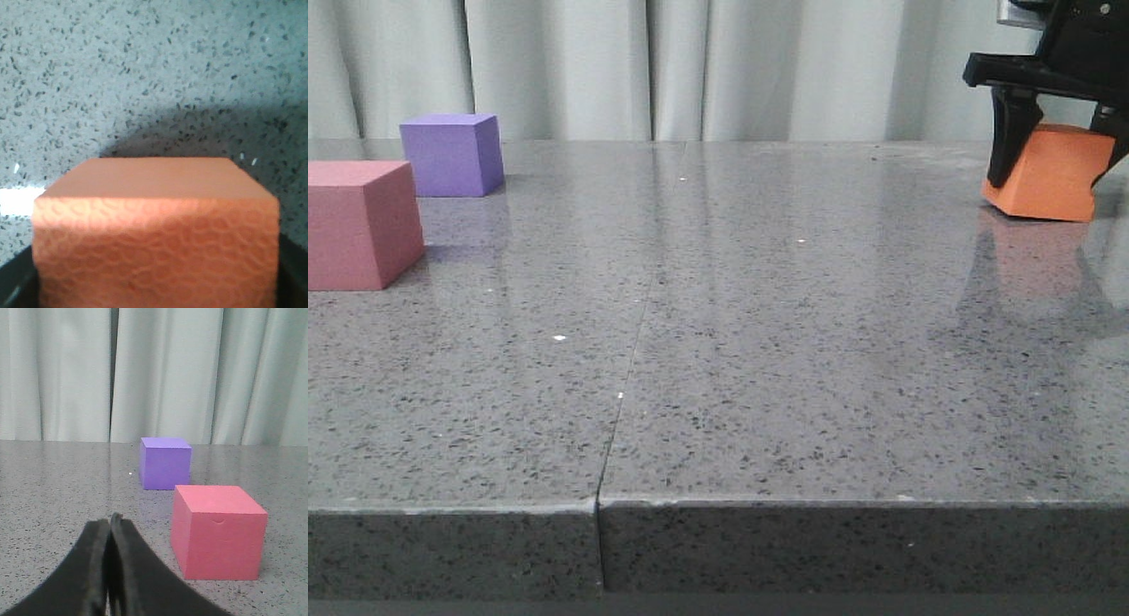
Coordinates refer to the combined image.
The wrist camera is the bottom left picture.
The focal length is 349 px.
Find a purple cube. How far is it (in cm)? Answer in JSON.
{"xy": [164, 463], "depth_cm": 46.5}
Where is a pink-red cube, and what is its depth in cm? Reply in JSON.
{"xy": [217, 531], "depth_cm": 27.4}
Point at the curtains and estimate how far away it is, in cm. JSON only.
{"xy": [8, 372], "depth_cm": 68.3}
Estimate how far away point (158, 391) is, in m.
0.692
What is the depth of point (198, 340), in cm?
64.7
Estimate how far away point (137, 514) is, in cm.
40.2
